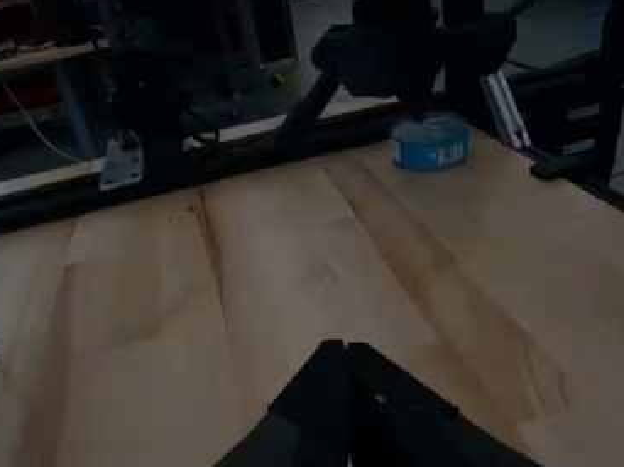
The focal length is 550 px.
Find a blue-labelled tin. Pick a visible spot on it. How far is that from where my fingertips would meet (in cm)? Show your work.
Where the fingertips would meet: pixel (355, 371), depth ≈ 11.0 cm
Blue-labelled tin: pixel (430, 142), depth ≈ 55.0 cm
Ahead = object depth - fingertip depth = 55.0 - 11.0 = 44.0 cm
Right of the fingertips ≈ 11.6 cm
Down from the fingertips ≈ -15.2 cm
Total distance = sqrt(ahead^2 + right^2 + down^2) = sqrt(44.0^2 + 11.6^2 + (-15.2)^2) = 48.0 cm
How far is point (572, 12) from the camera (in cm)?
349.1
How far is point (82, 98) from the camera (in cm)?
279.3
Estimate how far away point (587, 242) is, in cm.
41.6
